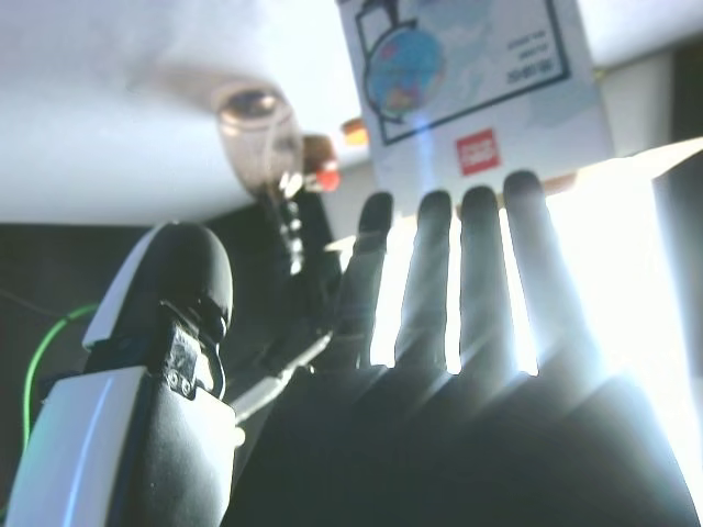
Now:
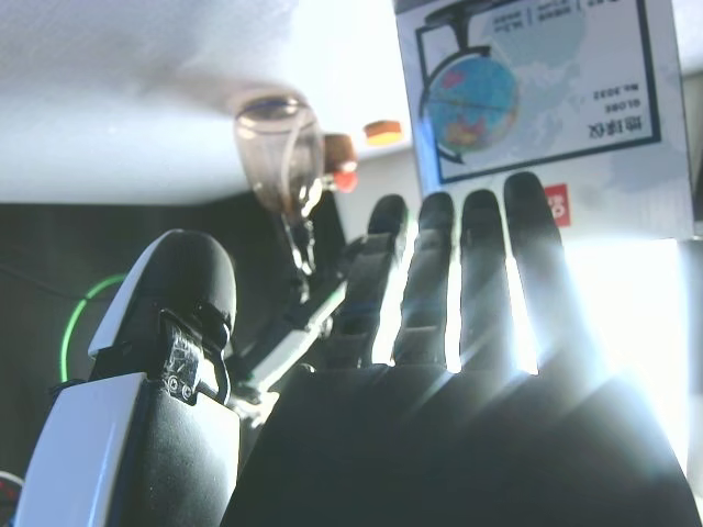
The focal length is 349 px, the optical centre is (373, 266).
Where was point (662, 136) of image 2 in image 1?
[572, 72]
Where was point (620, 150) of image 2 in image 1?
[536, 91]
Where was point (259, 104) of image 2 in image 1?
[239, 100]
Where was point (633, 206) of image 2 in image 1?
[555, 139]
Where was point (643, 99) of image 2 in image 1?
[550, 42]
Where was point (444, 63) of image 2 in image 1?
[380, 39]
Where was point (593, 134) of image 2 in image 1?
[511, 80]
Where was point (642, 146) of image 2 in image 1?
[555, 84]
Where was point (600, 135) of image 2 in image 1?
[517, 80]
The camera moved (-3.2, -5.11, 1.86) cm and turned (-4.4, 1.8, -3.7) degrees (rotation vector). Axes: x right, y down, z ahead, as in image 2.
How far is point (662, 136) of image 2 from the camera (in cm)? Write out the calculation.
Match in image 1: (572, 72)
Lens distortion: too large to triangulate
Depth ≈ 16.8 cm
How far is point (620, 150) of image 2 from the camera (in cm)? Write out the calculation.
Match in image 1: (536, 91)
Lens distortion: too large to triangulate
Depth ≈ 17.4 cm
